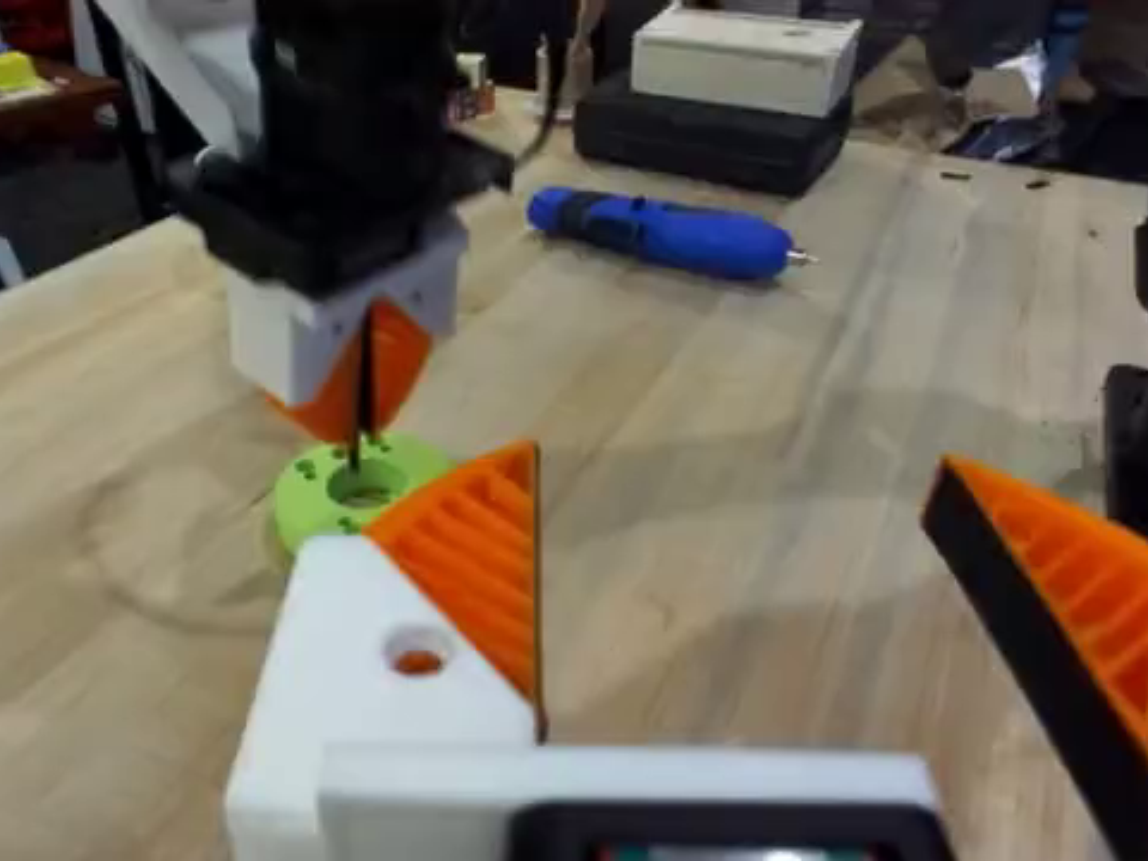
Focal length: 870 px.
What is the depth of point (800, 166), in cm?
75.3
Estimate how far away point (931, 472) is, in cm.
46.4
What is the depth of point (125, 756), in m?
0.322
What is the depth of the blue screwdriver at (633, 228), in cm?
67.3
